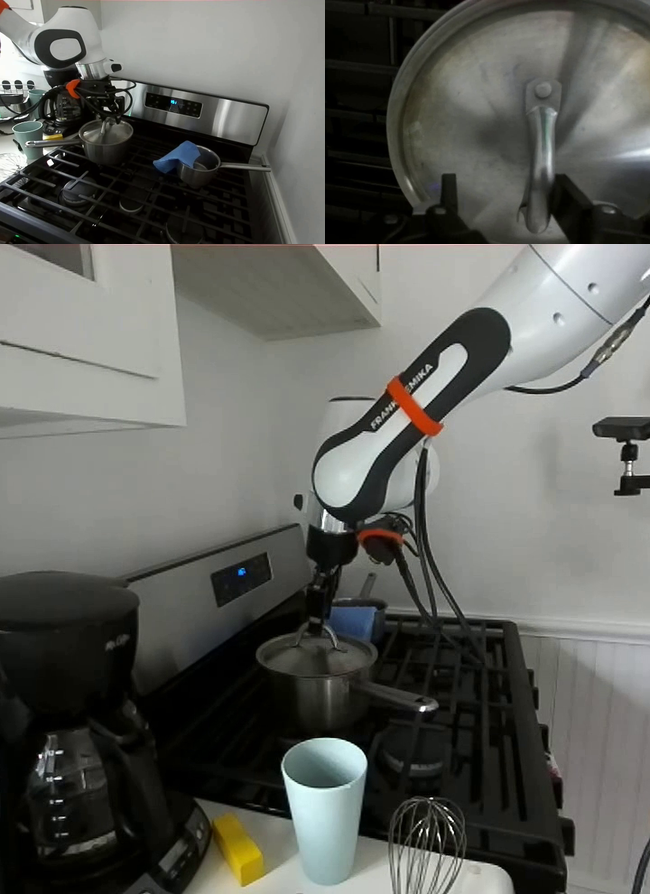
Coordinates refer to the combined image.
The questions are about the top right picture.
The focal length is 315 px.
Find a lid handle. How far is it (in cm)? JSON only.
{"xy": [543, 150], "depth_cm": 17.3}
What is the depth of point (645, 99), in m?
0.175
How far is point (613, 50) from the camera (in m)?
0.167
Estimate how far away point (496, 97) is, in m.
0.190
